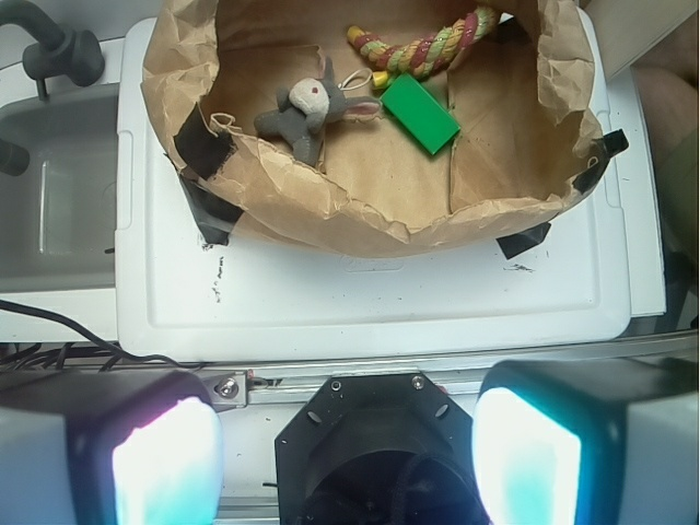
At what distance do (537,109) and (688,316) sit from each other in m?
0.225

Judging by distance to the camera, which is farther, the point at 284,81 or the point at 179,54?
the point at 284,81

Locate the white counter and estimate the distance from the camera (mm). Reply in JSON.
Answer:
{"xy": [360, 307], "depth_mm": 280}

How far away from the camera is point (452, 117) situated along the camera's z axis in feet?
0.883

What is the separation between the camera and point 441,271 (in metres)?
0.281

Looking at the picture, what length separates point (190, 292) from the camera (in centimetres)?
28.4

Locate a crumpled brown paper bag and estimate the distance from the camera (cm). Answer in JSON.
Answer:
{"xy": [360, 224], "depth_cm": 15.8}

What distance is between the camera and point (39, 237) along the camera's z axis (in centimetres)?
29.7

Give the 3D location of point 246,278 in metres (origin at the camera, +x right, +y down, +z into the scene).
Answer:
(-0.068, 0.008, 0.283)

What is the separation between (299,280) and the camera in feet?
0.927

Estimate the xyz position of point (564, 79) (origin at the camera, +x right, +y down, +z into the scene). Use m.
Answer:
(0.132, -0.107, 0.193)

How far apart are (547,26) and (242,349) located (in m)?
0.296

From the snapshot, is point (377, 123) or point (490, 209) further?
point (377, 123)

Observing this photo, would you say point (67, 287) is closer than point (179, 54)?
No

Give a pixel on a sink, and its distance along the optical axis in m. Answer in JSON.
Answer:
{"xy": [54, 197], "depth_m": 0.299}

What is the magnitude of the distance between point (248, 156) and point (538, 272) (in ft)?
0.783

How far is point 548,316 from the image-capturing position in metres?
0.277

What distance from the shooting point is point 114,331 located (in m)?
0.287

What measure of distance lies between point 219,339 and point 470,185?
0.758 ft

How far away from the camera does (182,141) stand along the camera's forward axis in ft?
0.541

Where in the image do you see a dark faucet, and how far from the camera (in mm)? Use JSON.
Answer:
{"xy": [49, 45], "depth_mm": 261}
